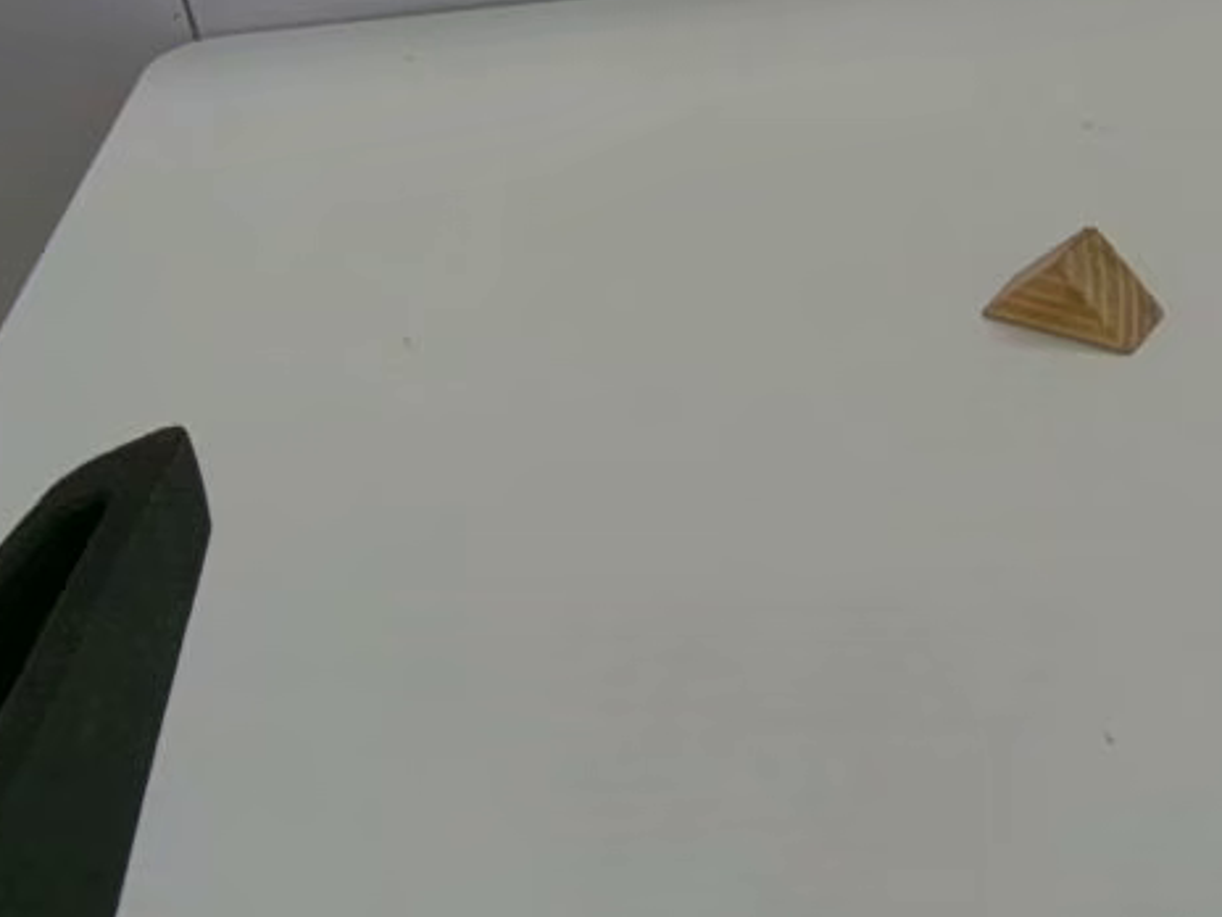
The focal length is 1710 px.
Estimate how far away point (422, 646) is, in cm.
42.3
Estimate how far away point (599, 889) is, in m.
0.361
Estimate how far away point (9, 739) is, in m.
0.087
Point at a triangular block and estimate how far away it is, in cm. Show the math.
Position in the image: (1075, 293)
Endpoints: (1033, 264), (1122, 354)
Size in the image = √((1122 − 1033)² + (354 − 264)²) = 127 px
True size ≈ 3.8 cm
Distance = focal length × true size ÷ size in the image = 1710 × 3.8 ÷ 127 = 51.2 cm
